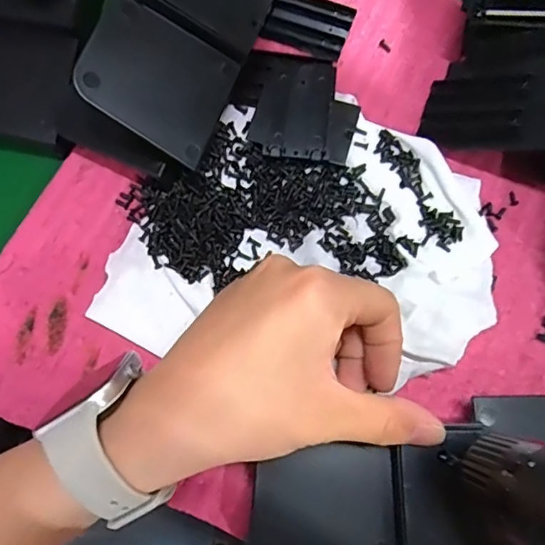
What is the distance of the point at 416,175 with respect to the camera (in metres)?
0.290

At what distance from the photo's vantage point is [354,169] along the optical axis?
29.1 cm

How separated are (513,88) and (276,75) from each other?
0.410 feet

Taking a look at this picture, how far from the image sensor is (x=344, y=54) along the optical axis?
31.1 cm

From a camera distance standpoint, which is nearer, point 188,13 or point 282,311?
point 282,311

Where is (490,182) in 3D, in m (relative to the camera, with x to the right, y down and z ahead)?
(0.120, -0.050, 0.295)

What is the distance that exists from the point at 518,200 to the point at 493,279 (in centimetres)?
4.9

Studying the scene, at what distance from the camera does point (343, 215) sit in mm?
285

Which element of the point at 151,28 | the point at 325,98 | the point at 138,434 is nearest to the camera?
the point at 138,434

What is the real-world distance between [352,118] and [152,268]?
13.3cm

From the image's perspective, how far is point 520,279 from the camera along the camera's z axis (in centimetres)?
28.2

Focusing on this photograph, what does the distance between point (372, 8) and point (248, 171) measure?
12.9 centimetres

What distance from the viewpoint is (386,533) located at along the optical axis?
23.5 centimetres

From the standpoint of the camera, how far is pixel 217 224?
10.79 inches

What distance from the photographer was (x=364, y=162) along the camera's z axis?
0.954 ft

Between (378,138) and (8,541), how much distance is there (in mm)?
258

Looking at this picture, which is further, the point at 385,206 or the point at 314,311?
the point at 385,206

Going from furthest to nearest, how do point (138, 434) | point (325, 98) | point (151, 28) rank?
point (325, 98) > point (151, 28) > point (138, 434)

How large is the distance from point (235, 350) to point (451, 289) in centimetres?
13.4

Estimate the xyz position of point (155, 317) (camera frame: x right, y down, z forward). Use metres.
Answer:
(-0.059, 0.023, 0.272)

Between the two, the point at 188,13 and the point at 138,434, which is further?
the point at 188,13

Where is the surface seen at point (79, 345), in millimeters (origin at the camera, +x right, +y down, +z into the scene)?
(-98, 37, 272)

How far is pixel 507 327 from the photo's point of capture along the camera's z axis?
0.905 ft
